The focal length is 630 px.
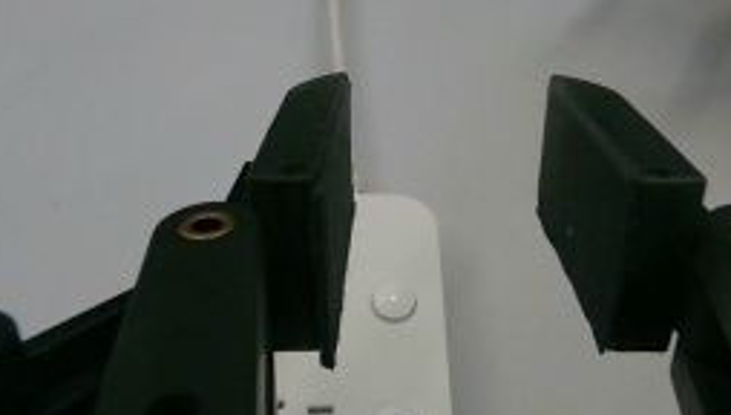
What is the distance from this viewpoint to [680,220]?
7.6 cm

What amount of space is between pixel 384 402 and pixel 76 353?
13.0 centimetres

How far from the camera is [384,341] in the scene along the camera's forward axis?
0.670 feet

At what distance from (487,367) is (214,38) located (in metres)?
0.239

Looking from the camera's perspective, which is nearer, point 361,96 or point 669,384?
point 669,384

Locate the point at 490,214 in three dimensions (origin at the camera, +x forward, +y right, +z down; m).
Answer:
(0.272, 0.055, 0.003)

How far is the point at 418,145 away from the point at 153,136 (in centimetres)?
12.9

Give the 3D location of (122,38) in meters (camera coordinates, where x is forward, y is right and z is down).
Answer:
(0.360, -0.139, -0.097)

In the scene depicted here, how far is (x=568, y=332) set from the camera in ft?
0.774

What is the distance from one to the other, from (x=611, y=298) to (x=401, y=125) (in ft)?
0.766

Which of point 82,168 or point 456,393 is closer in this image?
point 456,393

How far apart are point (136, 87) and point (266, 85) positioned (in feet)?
0.223

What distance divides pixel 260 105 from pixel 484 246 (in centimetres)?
13.8

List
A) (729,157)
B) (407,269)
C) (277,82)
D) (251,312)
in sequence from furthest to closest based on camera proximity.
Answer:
1. (277,82)
2. (729,157)
3. (407,269)
4. (251,312)

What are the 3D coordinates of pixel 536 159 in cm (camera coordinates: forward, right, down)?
(29.1, 8.1, -2.3)

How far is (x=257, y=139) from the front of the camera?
1.003ft

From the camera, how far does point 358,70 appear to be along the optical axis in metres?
0.335

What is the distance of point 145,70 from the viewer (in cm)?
34.2

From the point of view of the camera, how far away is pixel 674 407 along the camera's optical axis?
216mm

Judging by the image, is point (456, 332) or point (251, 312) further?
point (456, 332)

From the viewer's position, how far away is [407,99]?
12.59 inches

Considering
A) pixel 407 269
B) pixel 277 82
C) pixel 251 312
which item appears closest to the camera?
pixel 251 312

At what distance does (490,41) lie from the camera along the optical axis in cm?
34.9
